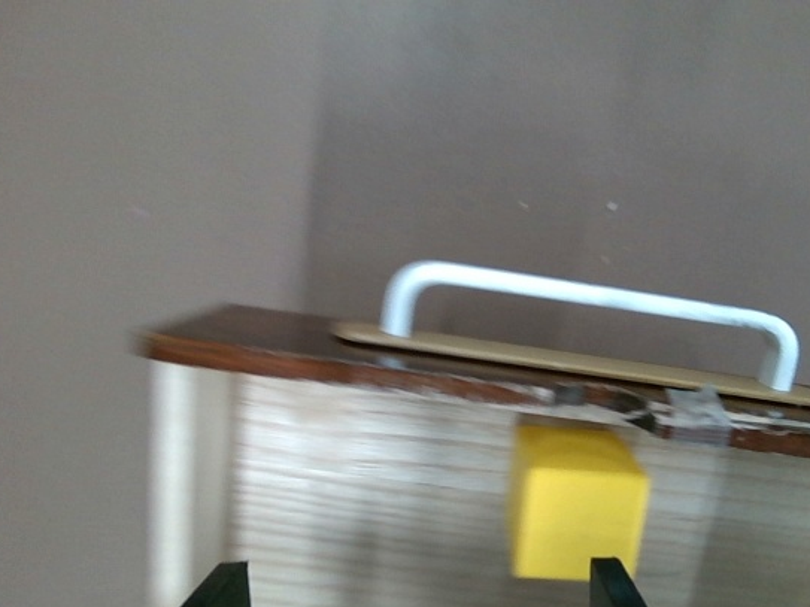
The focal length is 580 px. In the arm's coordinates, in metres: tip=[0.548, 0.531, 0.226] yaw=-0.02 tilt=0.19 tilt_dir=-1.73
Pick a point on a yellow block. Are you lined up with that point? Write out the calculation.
Yellow block: pixel (579, 521)
Where the gripper would land: (440, 419)
Offset right in the image ≈ 0.056 m
Offset up in the image ≈ -0.021 m
Image right, in the arm's axes = (cos(yaw), sin(yaw)) = (cos(-0.02), sin(-0.02)) = (1.000, -0.020)
Image up, in the arm's axes = (-sin(yaw), cos(yaw)) = (0.020, 1.000)
Move = offset right × image right + offset up × image up = 0.056 × (1.000, -0.020) + (-0.021) × (0.020, 1.000) = (0.056, -0.022) m
Goal = tip + move = (0.548, 0.531) + (0.056, -0.022) = (0.604, 0.509) m
Distance to move = √(0.056² + (-0.022)²) = 0.060 m
Lined up (within 0.02 m)? 0.060 ≥ 0.02, so no
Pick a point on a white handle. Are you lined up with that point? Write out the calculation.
White handle: pixel (591, 299)
Where the gripper would land: (440, 419)
Offset right in the image ≈ 0.061 m
Offset up in the image ≈ 0.062 m
Image right, in the arm's axes = (cos(yaw), sin(yaw)) = (cos(-0.02), sin(-0.02)) = (1.000, -0.020)
Image up, in the arm's axes = (-sin(yaw), cos(yaw)) = (0.020, 1.000)
Move = offset right × image right + offset up × image up = 0.061 × (1.000, -0.020) + 0.062 × (0.020, 1.000) = (0.062, 0.061) m
Goal = tip + move = (0.548, 0.531) + (0.062, 0.061) = (0.610, 0.592) m
Distance to move = √(0.062² + 0.061²) = 0.087 m
Lined up (within 0.02 m)? 0.087 ≥ 0.02, so no
